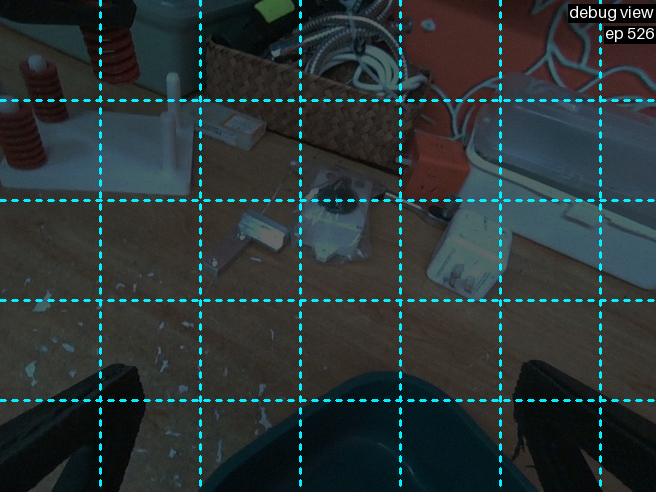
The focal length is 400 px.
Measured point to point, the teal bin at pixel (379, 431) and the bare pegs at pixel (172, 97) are 369 mm apart.
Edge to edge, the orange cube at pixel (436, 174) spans 63 mm.
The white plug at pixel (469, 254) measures 57 mm across.
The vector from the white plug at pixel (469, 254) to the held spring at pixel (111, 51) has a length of 308 mm.
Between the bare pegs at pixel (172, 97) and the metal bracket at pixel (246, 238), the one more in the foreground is the metal bracket.
